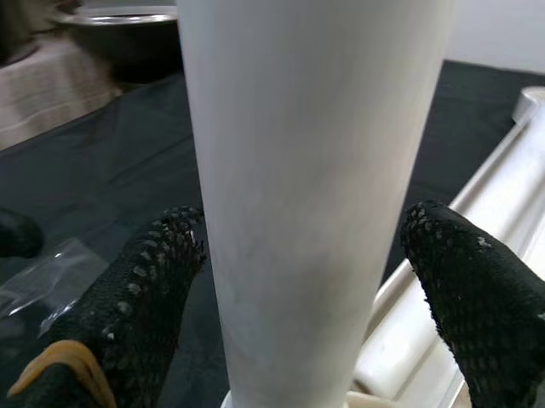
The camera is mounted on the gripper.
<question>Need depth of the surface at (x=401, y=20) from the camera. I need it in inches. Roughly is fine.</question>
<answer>2 in.</answer>
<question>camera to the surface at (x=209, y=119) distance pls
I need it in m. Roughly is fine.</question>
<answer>It's about 0.06 m away.</answer>
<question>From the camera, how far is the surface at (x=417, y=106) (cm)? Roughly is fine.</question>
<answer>6 cm or so.</answer>
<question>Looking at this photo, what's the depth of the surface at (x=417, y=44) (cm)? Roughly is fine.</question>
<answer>I'd estimate 5 cm.</answer>
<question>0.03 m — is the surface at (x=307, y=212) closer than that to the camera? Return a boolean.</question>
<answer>false</answer>
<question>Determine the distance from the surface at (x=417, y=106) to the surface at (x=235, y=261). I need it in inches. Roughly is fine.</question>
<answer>Around 2 in.</answer>
